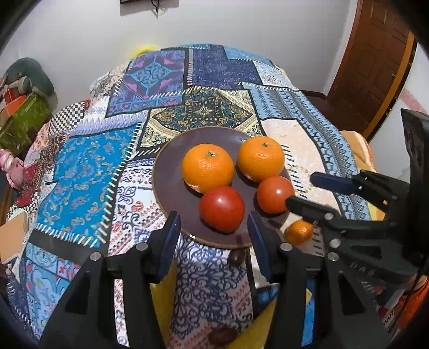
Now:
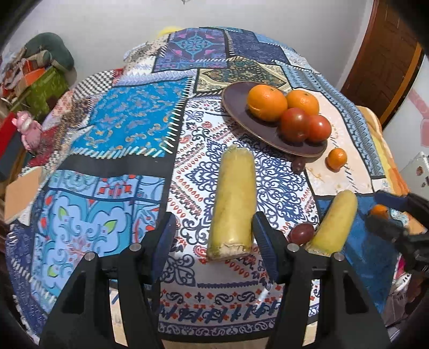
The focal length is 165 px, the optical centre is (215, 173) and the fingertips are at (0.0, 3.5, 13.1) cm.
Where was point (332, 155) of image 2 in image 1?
[292, 232]
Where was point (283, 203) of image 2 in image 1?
[209, 303]
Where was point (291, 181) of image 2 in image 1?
[222, 278]
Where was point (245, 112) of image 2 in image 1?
[182, 181]
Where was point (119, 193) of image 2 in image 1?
[72, 276]
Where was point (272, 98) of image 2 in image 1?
[209, 167]
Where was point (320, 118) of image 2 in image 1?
[279, 182]
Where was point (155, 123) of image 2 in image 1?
[93, 202]
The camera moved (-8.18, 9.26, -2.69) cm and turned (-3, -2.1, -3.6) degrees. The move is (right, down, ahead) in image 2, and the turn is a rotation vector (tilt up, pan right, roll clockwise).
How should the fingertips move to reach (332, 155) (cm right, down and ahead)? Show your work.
In image 1: (292, 232)
Lens distortion: too large to triangulate
Depth by eye ~ 19.7 cm
Right of the camera ~ 17.2 cm
Down from the camera ~ -2.5 cm
Offset = (right, down, depth) - fingertips = (17.2, -2.5, 19.7) - (0.0, 3.5, 13.1) = (17.2, -6.0, 6.6) cm
Between the fingers? no
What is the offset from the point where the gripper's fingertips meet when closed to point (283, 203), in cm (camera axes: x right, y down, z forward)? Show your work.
In image 1: (209, 303)
Lens distortion: too large to triangulate
Depth by eye ~ 16.2 cm
Right of the camera ~ 7.2 cm
Down from the camera ~ 3.2 cm
Offset = (right, down, depth) - fingertips = (7.2, 3.2, 16.2) - (0.0, 3.5, 13.1) = (7.2, -0.3, 3.1) cm
Between the fingers? no
